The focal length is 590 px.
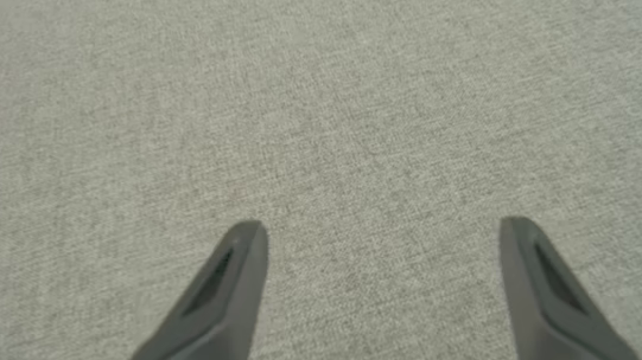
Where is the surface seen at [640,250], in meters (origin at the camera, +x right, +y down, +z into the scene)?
(0.082, 0.018, 0.145)

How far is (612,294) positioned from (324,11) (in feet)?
0.532

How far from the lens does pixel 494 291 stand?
0.145 meters

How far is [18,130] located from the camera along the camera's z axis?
8.85 inches

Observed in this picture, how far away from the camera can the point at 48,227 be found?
0.612 feet

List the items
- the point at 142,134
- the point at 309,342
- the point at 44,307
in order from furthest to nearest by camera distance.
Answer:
the point at 142,134 → the point at 44,307 → the point at 309,342

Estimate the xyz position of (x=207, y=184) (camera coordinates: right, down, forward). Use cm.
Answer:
(-3.5, 0.2, 18.7)

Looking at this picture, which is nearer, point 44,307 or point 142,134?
point 44,307

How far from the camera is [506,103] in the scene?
0.622 feet

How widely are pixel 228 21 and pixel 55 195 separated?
10.5cm

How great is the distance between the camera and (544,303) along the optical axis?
8.3 cm

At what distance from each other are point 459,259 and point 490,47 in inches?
3.68

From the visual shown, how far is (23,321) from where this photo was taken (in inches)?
6.46

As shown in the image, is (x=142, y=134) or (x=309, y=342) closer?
(x=309, y=342)

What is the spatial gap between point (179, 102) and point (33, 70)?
81 mm

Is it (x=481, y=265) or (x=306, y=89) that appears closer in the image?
(x=481, y=265)

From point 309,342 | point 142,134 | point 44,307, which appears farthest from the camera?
point 142,134

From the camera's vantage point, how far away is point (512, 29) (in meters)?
0.217

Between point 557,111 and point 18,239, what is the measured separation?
0.567 feet

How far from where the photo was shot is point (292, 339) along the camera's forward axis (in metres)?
0.147

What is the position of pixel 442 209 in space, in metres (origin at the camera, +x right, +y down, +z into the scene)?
(0.035, 0.009, 0.165)

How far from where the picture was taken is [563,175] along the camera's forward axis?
16.6 cm

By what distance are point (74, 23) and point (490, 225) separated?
22.2 cm
